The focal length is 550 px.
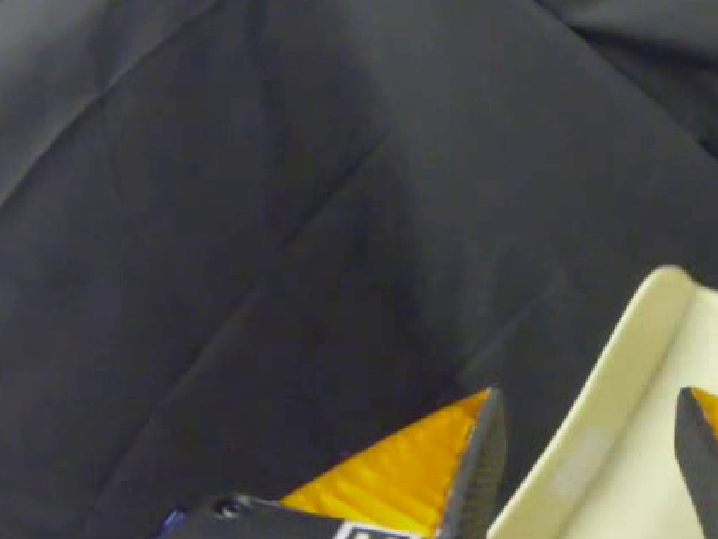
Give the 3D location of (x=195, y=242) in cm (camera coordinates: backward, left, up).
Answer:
(-86.5, 26.9, 3.3)

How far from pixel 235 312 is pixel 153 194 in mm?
247

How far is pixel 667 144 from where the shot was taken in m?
0.76

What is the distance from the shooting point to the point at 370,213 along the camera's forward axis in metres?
0.86

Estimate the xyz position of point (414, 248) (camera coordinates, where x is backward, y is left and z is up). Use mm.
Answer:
(-852, -87, 37)

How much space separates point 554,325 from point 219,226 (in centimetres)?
55.1

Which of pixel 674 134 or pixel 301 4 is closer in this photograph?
pixel 674 134

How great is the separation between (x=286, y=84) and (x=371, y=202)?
0.27 m

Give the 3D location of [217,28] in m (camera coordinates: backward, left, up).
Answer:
(-0.892, 0.294, 0.452)

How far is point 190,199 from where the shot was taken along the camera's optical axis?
869 millimetres

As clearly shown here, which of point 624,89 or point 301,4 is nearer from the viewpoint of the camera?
point 624,89

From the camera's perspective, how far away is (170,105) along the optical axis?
0.88 m

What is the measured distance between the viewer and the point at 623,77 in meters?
0.78

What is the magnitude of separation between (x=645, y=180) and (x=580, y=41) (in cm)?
29.8

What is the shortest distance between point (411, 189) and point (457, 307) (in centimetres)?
21.9

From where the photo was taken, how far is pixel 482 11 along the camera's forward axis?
0.83 meters

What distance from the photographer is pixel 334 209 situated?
0.87 meters

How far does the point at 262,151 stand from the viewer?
877 millimetres

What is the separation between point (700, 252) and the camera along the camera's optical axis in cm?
75.8

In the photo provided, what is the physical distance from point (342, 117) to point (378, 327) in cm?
38.1
